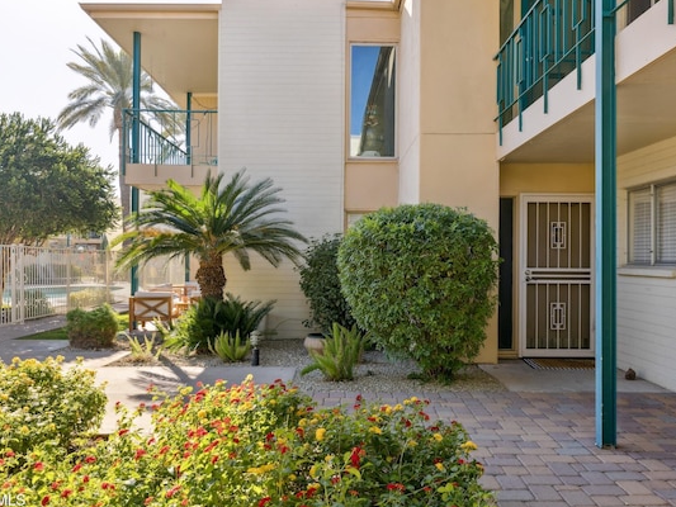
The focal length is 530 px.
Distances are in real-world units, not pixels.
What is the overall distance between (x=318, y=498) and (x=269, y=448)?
0.55 metres

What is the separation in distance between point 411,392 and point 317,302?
3005mm

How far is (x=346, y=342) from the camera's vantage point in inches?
274

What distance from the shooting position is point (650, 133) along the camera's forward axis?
5883 millimetres

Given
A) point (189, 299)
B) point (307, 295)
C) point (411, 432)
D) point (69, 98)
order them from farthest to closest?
point (69, 98) → point (189, 299) → point (307, 295) → point (411, 432)

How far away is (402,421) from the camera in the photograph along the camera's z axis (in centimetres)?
311

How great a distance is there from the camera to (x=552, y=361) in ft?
24.9

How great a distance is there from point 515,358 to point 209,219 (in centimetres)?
522

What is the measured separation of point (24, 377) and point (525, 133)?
18.5 feet

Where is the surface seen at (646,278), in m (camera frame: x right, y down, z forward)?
(3.82, 0.31, 6.55)

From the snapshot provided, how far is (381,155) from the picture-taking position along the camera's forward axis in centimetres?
1014

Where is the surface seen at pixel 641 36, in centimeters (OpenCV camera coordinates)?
(227, -163, 395)

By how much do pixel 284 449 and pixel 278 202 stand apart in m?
7.21

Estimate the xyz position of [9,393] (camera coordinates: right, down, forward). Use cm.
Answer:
(-239, 102, 386)

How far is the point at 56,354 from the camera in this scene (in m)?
8.52

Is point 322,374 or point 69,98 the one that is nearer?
point 322,374

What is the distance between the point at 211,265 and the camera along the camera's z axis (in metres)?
8.94

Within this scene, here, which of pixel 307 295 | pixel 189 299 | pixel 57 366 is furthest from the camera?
pixel 189 299

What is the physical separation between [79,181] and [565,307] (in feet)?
49.3

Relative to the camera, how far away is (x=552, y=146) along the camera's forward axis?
21.4ft

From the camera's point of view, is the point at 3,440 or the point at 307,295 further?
the point at 307,295

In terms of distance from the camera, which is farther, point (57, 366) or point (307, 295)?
point (307, 295)

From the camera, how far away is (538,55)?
6412mm
